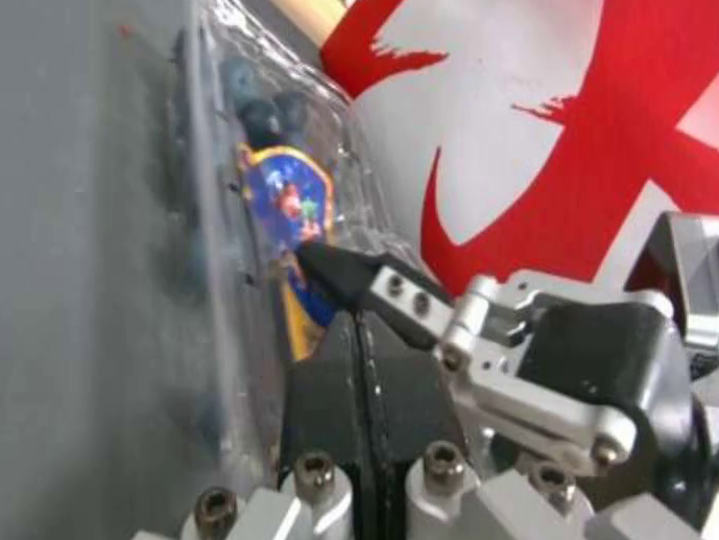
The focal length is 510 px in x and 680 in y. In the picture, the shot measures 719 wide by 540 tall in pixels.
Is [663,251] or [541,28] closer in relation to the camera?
[663,251]

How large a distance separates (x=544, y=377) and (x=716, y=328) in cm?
6.6

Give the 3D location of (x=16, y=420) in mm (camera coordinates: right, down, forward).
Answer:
(-71, 23, 96)

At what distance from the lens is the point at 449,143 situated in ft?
1.079

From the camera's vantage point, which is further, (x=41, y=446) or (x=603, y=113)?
(x=603, y=113)

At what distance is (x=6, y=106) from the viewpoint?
0.136 meters

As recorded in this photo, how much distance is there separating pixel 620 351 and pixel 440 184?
0.681 feet

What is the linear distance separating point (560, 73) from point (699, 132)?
2.75 inches

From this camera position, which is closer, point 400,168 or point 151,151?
point 151,151

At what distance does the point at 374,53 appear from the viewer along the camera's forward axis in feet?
1.290

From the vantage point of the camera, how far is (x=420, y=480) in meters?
0.089

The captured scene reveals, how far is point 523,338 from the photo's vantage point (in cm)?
15.2

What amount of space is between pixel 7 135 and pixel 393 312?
0.392ft

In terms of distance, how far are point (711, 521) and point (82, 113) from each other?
0.672 feet

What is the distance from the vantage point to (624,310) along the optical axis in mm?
136

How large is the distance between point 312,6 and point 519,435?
16.99 inches

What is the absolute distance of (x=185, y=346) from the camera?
0.475 ft

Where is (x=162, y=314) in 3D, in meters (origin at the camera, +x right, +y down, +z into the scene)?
(-0.058, 0.010, 0.143)

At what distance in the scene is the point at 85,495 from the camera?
0.100 meters

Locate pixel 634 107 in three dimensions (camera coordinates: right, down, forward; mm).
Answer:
(135, -60, 266)

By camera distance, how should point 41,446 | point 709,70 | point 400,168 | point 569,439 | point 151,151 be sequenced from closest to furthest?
point 41,446 < point 569,439 < point 151,151 < point 709,70 < point 400,168

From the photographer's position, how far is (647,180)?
259mm

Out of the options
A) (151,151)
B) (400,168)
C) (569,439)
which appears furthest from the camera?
(400,168)
